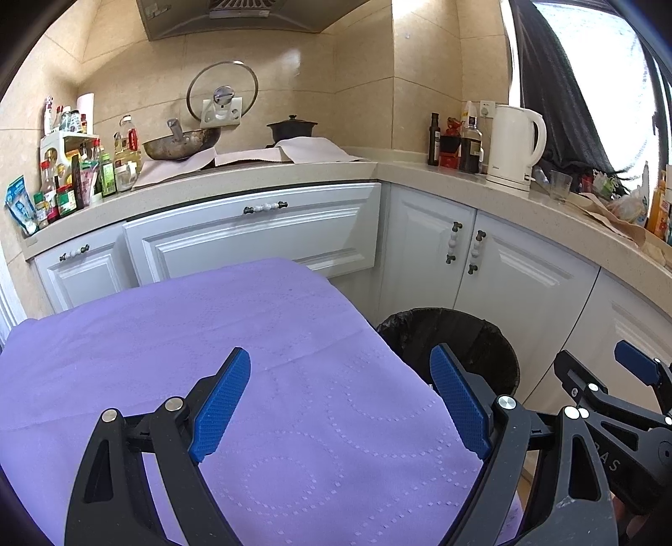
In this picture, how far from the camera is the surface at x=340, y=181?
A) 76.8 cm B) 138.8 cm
A)
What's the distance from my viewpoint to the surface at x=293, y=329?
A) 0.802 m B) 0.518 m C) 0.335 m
C)
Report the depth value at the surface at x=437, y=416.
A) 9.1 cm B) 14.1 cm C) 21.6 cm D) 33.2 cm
C)
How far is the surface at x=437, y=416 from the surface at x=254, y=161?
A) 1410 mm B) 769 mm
B)
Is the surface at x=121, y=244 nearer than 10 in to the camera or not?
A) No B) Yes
A)
